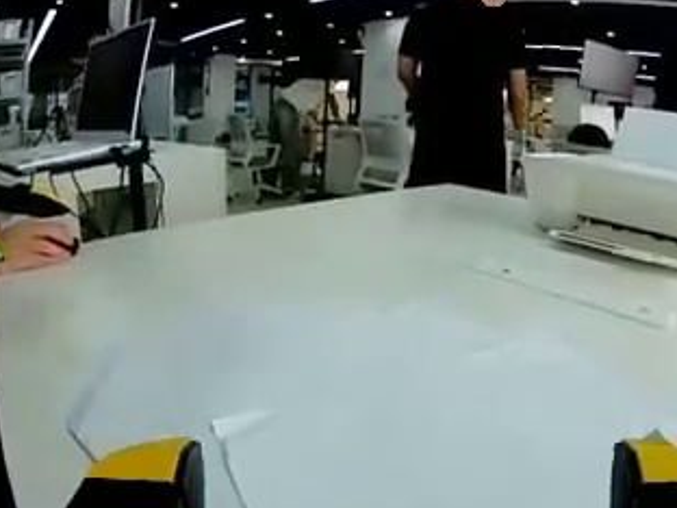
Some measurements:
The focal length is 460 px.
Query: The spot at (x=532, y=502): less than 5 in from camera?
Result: no
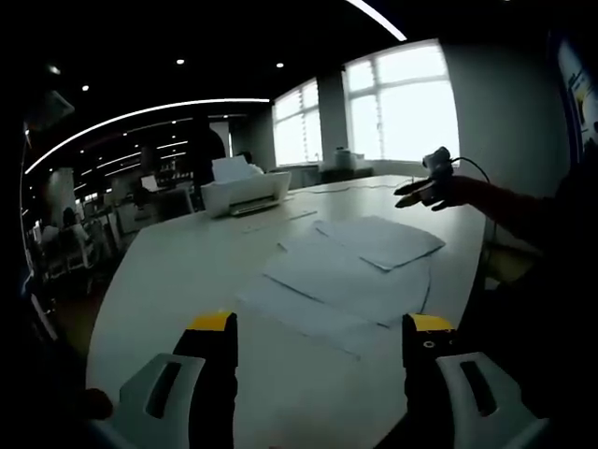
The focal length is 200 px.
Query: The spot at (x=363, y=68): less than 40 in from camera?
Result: no
